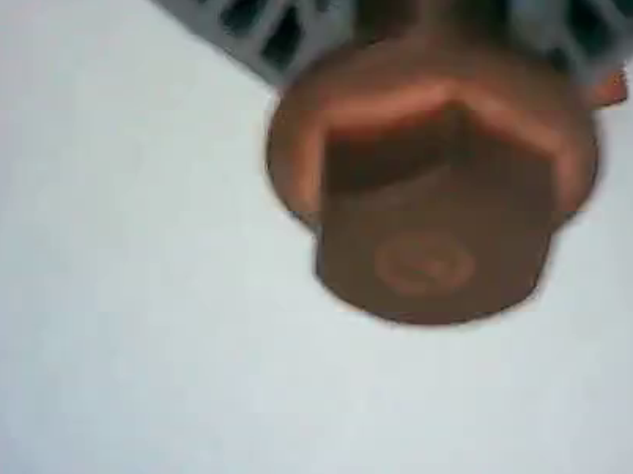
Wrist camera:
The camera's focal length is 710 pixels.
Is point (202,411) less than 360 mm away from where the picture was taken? yes
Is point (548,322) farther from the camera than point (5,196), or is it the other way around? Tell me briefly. As for point (548,322) and point (5,196), the farther away is point (548,322).
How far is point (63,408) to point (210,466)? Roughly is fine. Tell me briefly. distance from point (63,408) to point (210,466) is roughly 60 mm
